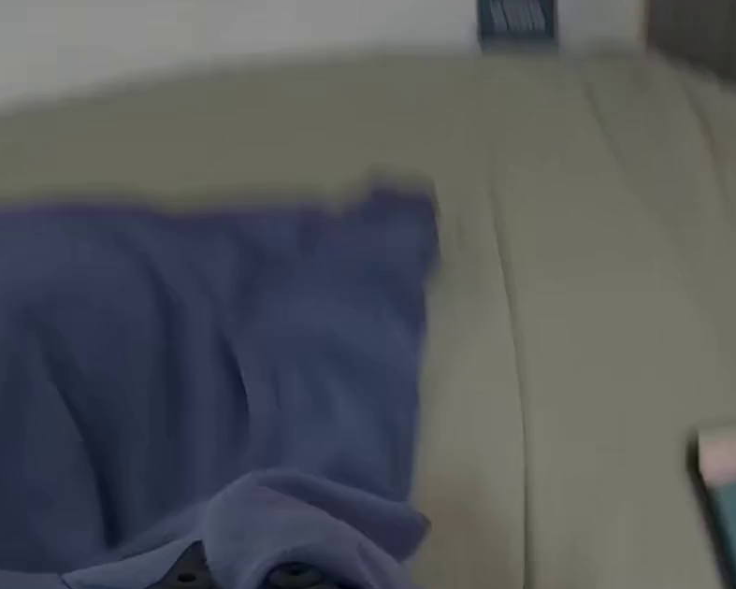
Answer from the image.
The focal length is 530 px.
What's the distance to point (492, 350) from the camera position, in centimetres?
32.5 centimetres.
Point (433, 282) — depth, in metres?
0.376 metres.
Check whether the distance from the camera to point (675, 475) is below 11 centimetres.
No.
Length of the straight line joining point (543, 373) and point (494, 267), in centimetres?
10.3 centimetres.
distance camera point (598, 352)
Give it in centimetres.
32.0 centimetres.
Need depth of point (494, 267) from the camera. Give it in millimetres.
388 millimetres.
